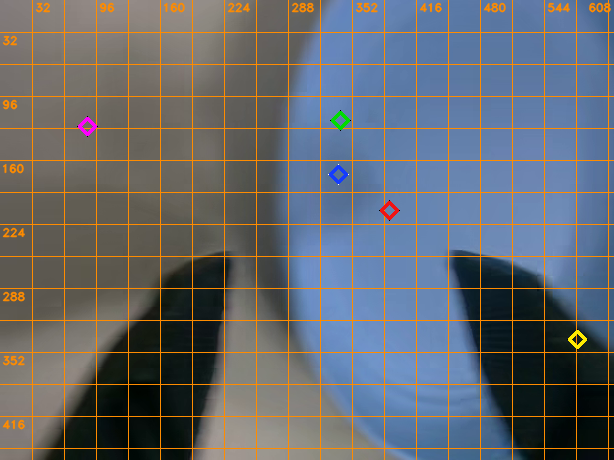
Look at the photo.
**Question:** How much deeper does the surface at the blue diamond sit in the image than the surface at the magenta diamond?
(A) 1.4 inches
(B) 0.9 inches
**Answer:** B

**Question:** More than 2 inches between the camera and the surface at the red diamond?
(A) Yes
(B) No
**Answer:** A

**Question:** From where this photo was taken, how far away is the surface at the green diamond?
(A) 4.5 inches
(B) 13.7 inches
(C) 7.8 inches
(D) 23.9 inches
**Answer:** A

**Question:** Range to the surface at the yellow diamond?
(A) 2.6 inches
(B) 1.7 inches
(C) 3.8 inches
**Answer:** A

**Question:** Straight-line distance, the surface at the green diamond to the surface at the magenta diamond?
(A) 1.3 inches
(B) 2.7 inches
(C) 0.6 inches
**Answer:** B

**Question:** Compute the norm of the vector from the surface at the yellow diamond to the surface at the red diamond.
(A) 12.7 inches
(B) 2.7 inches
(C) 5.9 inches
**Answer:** B

